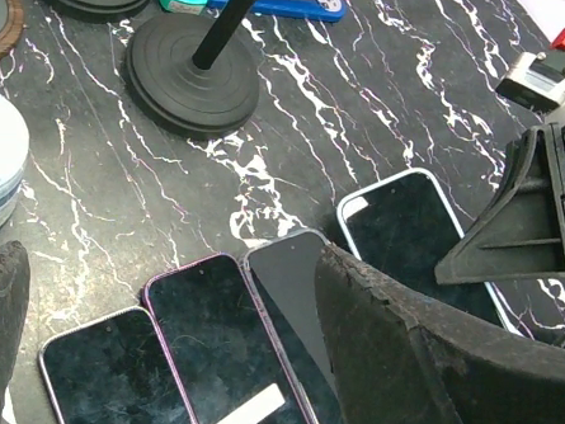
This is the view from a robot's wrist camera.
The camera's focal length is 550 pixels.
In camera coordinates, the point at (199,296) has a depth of 14 in.
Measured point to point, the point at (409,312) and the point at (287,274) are 12 in apart.
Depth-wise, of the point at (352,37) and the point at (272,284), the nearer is the point at (272,284).
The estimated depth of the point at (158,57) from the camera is 16 in.
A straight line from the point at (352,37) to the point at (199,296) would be 13 in long.
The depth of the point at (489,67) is 25 in.
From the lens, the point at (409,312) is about 4 in away.
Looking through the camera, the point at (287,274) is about 15 in away.
